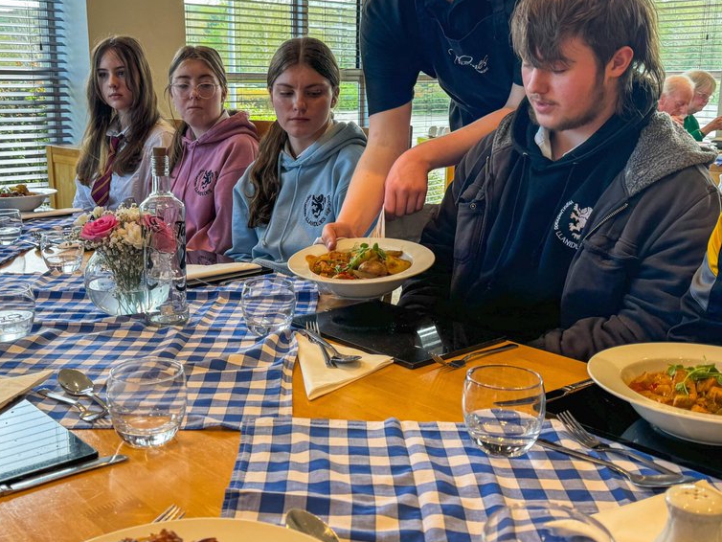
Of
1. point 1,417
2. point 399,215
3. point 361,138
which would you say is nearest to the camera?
point 1,417

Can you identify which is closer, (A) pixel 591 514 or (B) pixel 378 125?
(A) pixel 591 514

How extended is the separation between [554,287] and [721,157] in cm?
352

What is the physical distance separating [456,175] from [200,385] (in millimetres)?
1082

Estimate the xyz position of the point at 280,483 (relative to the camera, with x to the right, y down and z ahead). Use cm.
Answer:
(-9, 24, 88)

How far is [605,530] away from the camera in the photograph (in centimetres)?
58

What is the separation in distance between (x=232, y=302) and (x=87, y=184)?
205 cm

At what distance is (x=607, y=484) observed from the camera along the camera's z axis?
2.98ft

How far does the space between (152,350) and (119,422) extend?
0.38m

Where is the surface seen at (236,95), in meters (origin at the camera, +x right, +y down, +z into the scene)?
(-0.91, -1.29, 5.66)

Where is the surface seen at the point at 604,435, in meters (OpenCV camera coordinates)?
(0.31, 0.21, 1.02)

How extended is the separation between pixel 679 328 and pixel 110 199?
2.56m

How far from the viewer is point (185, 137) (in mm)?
3269

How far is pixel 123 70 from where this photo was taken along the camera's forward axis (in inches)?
129

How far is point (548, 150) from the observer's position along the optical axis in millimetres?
1793

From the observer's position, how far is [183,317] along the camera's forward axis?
1527 millimetres

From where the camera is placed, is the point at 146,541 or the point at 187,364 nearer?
the point at 146,541

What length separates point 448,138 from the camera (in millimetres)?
2029

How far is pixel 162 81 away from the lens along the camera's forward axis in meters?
4.69

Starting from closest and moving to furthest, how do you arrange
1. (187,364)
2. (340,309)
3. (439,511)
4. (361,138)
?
(439,511) → (187,364) → (340,309) → (361,138)

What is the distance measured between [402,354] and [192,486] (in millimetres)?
497

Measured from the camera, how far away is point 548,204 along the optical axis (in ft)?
5.87

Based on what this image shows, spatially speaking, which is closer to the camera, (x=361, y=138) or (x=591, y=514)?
(x=591, y=514)
